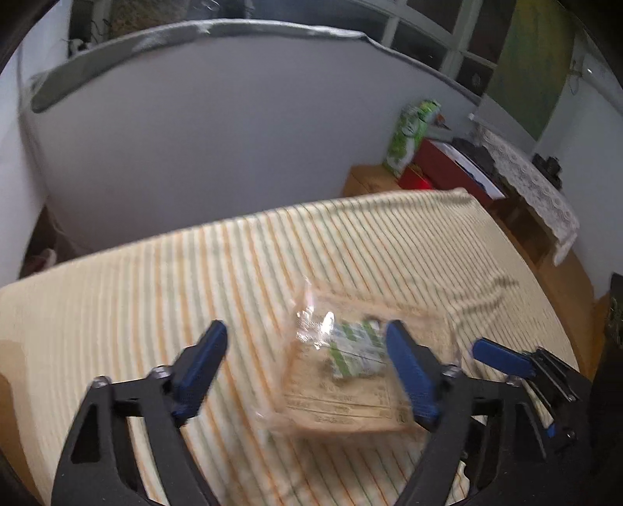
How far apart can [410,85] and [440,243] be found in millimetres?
659

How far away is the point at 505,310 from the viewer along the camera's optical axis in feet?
0.603

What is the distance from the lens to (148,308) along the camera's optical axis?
0.430 feet

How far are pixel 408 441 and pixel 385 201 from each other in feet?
0.724

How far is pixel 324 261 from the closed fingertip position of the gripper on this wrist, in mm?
62

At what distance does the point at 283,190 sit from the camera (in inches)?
29.33

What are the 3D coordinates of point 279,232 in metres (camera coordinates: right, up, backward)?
(-0.022, 0.022, -0.189)

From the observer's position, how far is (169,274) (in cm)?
14.9

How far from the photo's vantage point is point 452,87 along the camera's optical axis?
0.593m

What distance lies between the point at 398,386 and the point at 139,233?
76.6cm

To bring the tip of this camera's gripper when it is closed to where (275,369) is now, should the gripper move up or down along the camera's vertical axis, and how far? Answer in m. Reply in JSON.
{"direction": "down", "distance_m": 0.029}

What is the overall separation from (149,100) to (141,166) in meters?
0.175

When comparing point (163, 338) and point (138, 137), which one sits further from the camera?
point (138, 137)

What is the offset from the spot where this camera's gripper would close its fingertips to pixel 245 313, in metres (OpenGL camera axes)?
(-0.039, 0.001, -0.015)

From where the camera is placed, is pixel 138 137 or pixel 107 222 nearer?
pixel 138 137

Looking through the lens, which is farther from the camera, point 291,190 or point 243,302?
point 291,190

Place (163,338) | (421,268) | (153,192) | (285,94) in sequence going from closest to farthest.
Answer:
(163,338), (421,268), (285,94), (153,192)

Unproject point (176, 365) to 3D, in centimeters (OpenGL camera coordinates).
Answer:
(-5.4, -4.3, -8.1)

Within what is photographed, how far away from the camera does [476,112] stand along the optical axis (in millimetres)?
685

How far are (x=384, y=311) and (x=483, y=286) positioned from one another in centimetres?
15.4

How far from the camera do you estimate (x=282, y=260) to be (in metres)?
0.175

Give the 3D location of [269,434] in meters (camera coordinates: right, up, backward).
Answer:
(-0.020, -0.095, -0.104)

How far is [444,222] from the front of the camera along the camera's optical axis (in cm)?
24.3

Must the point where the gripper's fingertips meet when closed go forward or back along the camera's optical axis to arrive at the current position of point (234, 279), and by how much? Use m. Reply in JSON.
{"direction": "forward", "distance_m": 0.027}

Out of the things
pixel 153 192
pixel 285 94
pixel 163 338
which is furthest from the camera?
pixel 153 192

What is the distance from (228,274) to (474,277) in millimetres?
229

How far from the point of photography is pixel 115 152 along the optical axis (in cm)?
38.4
